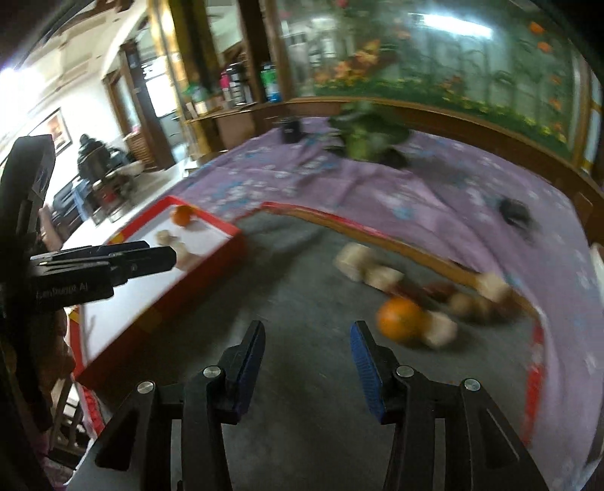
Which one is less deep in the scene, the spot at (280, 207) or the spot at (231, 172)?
The spot at (280, 207).
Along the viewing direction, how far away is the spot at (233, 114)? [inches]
~53.4 inches.
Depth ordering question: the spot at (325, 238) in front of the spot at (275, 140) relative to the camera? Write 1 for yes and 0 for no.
1
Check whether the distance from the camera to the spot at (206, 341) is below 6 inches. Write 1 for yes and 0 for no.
0
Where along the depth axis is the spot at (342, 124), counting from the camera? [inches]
~13.8 inches.
